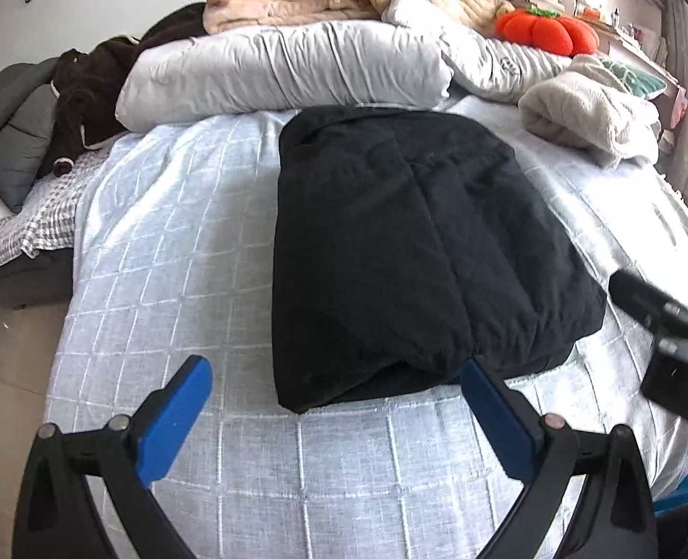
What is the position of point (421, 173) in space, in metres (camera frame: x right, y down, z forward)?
(0.068, -0.091, 0.242)

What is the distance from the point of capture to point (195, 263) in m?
0.320

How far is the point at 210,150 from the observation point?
509 mm

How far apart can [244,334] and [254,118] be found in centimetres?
50.3

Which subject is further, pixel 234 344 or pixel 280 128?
pixel 280 128

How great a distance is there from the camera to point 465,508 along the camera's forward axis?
15.4 centimetres

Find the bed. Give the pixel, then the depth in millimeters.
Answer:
[164,260], 327 millimeters

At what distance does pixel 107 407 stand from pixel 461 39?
0.909m

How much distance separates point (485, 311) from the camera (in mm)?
169

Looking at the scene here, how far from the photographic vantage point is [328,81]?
48.4 centimetres

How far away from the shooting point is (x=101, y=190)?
49.5 centimetres

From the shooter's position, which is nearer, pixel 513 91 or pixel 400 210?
pixel 400 210

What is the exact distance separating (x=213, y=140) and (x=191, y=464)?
1.869 ft

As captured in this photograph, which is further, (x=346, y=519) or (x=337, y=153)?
(x=337, y=153)

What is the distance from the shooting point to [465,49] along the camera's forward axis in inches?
19.60

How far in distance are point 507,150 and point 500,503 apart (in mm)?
320

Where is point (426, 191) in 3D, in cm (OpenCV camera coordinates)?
(6.7, -7.1, 22.7)

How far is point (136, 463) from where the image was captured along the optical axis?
0.170 ft
